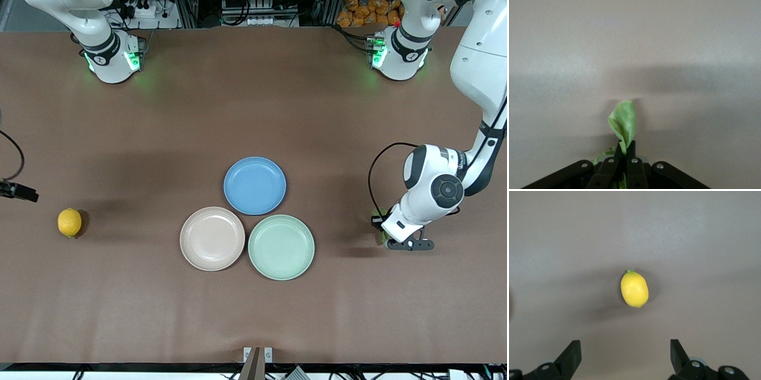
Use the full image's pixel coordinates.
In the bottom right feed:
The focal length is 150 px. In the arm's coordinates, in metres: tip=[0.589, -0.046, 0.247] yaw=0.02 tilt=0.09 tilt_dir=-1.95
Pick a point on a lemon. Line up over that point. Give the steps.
Lemon: pixel (635, 289)
Where the gripper would land: (633, 296)
Error right in the image: about 0.005 m
Error up in the image: about 0.018 m
Image right, in the arm's axes = (cos(yaw), sin(yaw)) = (cos(0.02), sin(0.02)) = (1.000, 0.020)
Image up, in the arm's axes = (-sin(yaw), cos(yaw)) = (-0.020, 1.000)
Move = error right * image right + error up * image up = 0.005 * (1.000, 0.020) + 0.018 * (-0.020, 1.000) = (0.005, 0.018) m
New position = tip + move = (0.589, -0.046) + (0.005, 0.018) = (0.594, -0.028) m
Distance to move = sqrt(0.005^2 + 0.018^2) = 0.019 m
Lined up to begin with (within 0.02 m)? 0.019 < 0.02, so yes
